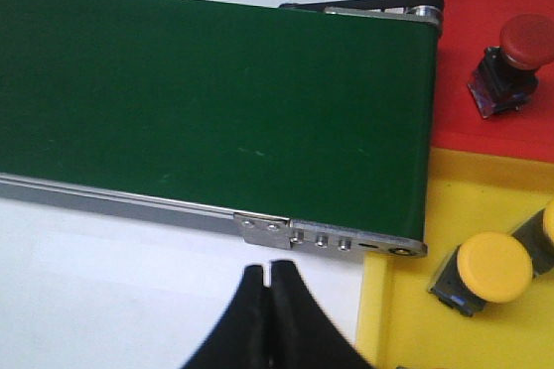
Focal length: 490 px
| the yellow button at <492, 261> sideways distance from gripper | right 12 cm |
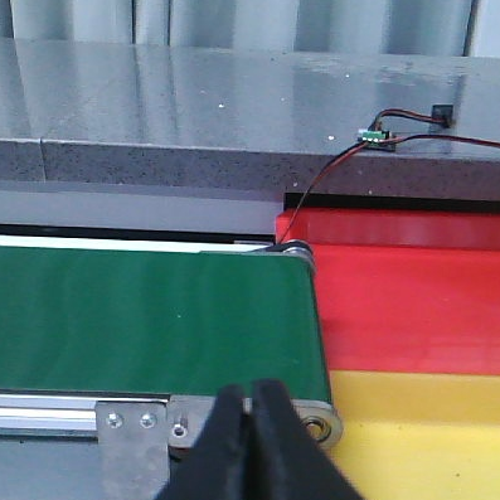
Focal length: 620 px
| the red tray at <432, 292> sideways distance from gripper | right 15 cm |
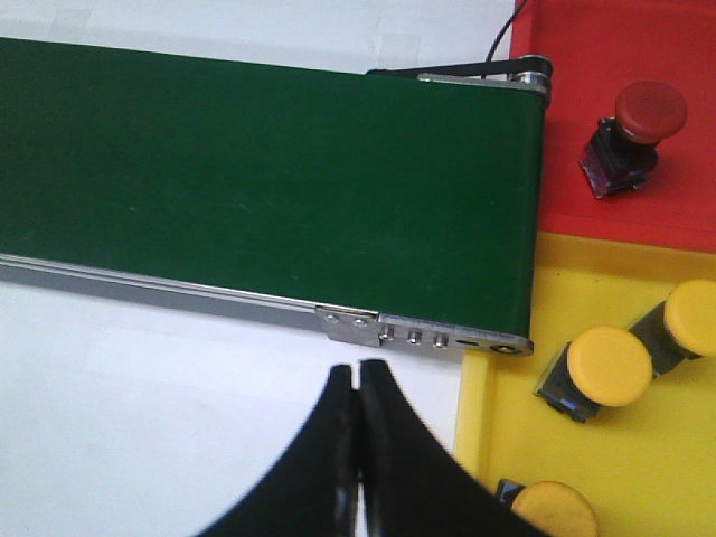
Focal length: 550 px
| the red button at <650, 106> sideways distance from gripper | right 16 cm |
